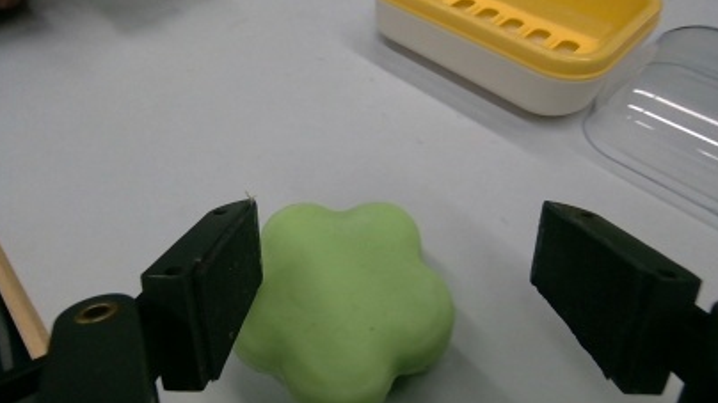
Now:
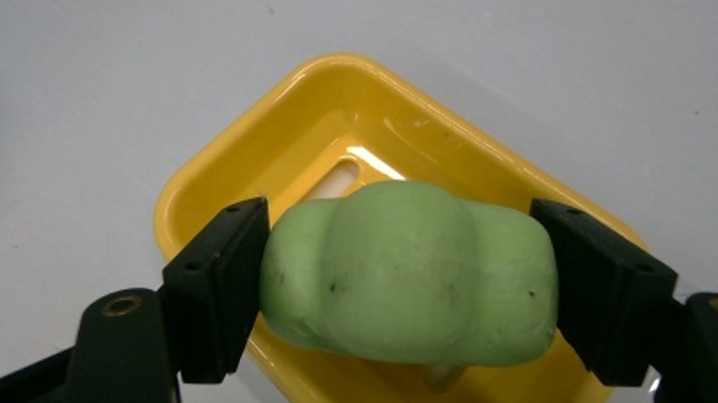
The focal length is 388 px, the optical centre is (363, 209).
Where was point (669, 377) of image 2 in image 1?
on the gripper
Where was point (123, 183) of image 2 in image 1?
[316, 13]
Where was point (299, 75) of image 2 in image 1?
out of view
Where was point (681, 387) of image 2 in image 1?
on the gripper
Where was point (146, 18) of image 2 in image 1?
out of view
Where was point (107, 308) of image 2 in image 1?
on the gripper
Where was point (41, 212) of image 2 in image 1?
[262, 23]
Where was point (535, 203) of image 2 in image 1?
on the gripper
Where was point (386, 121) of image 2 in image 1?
out of view
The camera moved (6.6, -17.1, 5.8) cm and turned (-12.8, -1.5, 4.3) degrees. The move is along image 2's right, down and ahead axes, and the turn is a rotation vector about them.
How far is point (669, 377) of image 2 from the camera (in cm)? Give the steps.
Match in image 1: it moves with the camera, so can't triangulate
Estimated depth ≈ 6.4 cm
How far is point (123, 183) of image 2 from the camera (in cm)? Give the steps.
Match in image 1: (316, 13)
Lens distortion: small
With the camera's turn undone = (316, 13) rotated by (12.8, 1.5, -4.3) degrees = (299, -106)
Shift in y = -106 - 183 = -289 px
Pixels from centre = -106 - 209 = -315 px
Depth = (focal length × move down - pixels from centre × move ahead) / shift = (388 × (-17.1) - (-315) × 5.8) / (-289) = (-6634.8 - (-1827)) / (-289) = -4807.8 / (-289) = 16.6 cm
